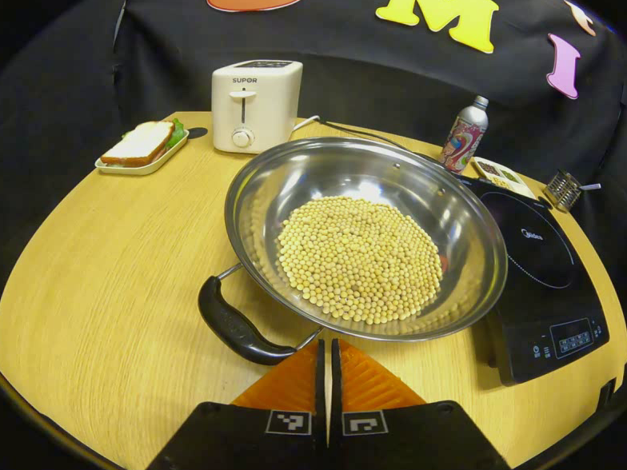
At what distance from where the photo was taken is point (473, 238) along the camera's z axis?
0.226 metres

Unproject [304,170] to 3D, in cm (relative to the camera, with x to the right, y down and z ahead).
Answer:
(-1.1, -8.2, 27.9)

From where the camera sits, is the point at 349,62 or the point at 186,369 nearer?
the point at 186,369

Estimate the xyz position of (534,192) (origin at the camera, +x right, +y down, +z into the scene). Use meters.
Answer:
(0.554, -0.126, 0.457)

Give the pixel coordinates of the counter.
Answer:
[88, 280]

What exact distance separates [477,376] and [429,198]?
0.231 metres

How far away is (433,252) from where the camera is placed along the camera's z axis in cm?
24.8

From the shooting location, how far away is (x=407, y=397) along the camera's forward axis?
78 millimetres

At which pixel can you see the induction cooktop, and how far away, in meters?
(544,280), 0.201 meters

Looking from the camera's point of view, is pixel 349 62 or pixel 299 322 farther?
pixel 349 62

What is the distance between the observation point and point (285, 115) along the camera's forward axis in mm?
348

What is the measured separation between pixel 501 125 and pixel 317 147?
0.669 meters

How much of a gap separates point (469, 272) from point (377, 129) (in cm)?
54.7

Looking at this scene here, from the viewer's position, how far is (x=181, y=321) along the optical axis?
7.21 inches

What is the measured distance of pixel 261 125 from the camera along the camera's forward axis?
33.3 cm

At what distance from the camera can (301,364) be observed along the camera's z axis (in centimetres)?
11.4

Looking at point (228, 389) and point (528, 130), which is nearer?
point (228, 389)

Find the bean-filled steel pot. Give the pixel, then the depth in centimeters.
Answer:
(364, 236), 25.4 centimeters

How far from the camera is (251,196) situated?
0.750ft

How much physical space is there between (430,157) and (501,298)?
0.383 metres
